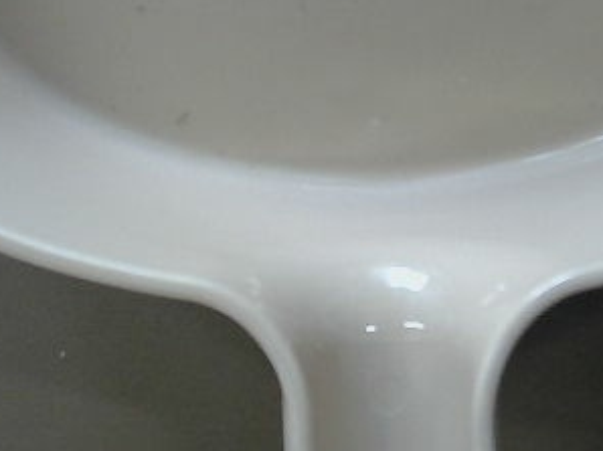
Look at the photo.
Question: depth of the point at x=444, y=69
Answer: 18.5 centimeters

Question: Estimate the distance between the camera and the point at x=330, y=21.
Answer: 18.6 centimeters

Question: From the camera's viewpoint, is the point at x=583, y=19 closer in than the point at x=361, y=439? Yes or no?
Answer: No

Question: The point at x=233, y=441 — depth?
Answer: 20.3 centimeters

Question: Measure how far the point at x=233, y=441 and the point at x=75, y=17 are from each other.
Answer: 9.5 centimeters

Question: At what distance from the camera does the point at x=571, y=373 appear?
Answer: 19.3 centimeters

